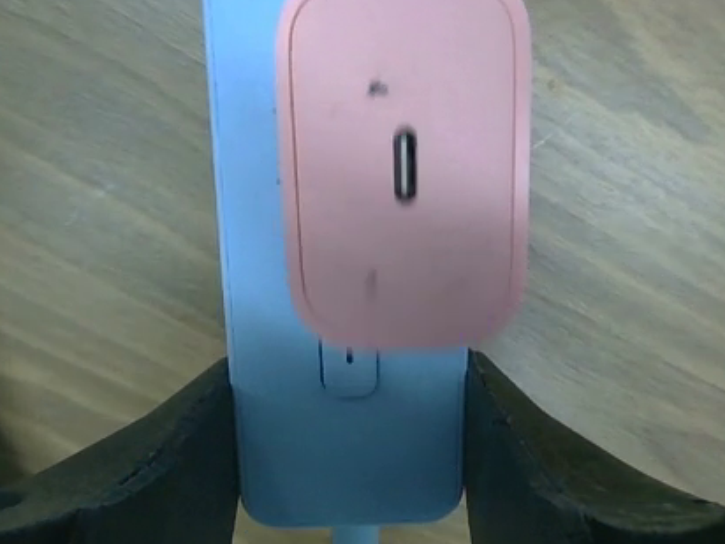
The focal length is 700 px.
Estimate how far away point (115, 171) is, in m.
0.146
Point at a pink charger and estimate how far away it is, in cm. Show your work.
Location: (403, 57)
Edges: (280, 155), (528, 155)
Apparent span = 528 - 280 = 248 px
Real span: about 3.6 cm
Distance = focal length * real span / apparent span = 700 * 3.6 / 248 = 10.2 cm
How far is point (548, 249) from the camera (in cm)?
15.8
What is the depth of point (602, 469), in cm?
8.5
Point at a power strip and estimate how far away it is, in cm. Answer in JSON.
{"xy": [349, 435], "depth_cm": 12.9}
